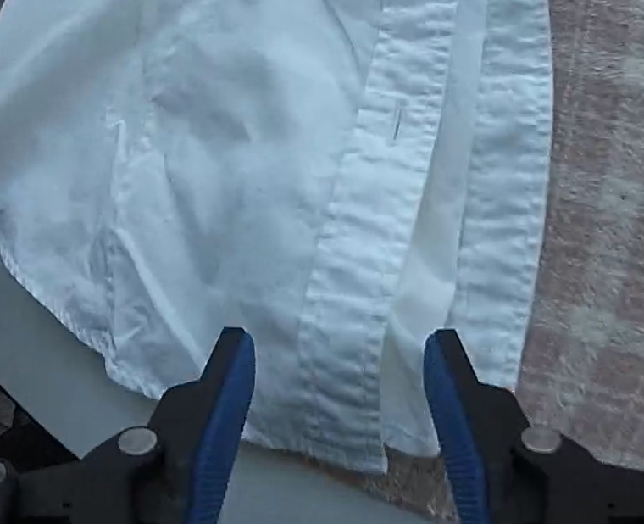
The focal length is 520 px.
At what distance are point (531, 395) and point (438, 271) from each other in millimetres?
48

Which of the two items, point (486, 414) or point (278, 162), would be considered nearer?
point (486, 414)

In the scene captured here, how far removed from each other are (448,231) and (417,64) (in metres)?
0.05

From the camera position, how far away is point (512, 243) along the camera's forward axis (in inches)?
5.77

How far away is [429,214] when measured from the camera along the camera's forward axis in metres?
0.15

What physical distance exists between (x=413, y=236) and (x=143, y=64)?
0.12 meters

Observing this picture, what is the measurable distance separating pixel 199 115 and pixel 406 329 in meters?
0.10

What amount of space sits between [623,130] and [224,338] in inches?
4.98

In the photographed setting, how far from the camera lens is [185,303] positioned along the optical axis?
0.567 feet

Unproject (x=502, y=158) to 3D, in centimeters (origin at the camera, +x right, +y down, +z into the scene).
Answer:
(5.4, -3.0, 14.8)

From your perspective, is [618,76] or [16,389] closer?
[618,76]

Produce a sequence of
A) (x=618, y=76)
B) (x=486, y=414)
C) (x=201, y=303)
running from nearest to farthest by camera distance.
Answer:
(x=486, y=414) → (x=618, y=76) → (x=201, y=303)

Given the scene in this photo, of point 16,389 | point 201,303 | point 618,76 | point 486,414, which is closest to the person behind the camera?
point 486,414

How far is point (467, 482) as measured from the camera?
8.5cm

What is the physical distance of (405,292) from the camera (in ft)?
0.50

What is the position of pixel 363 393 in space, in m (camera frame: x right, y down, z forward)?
(0.012, 0.038, 0.147)

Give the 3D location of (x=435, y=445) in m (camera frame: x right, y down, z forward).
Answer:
(0.035, 0.058, 0.153)

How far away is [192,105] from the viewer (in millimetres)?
175

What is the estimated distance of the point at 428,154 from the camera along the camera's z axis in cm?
14.6

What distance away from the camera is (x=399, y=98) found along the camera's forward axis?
0.496ft

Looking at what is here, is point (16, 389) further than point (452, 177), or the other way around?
point (16, 389)

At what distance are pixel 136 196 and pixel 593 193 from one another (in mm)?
154

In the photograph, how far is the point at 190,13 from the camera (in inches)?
6.99
